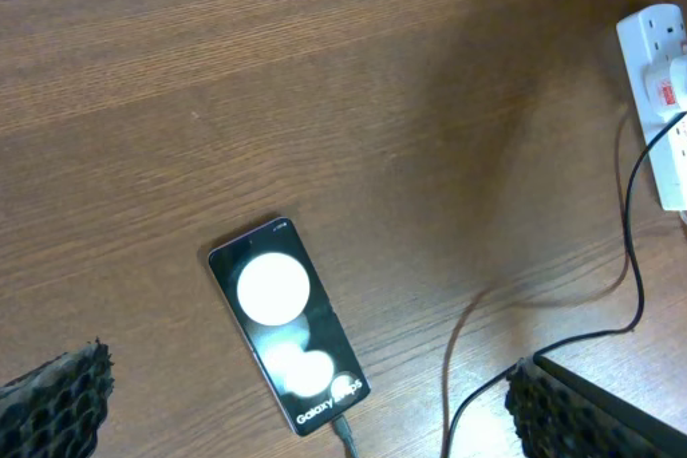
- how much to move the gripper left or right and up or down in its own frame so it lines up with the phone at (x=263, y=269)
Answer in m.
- You'd move 0.043 metres to the left and 0.107 metres down.
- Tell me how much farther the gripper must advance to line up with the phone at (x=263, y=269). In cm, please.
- Still 21.2 centimetres.
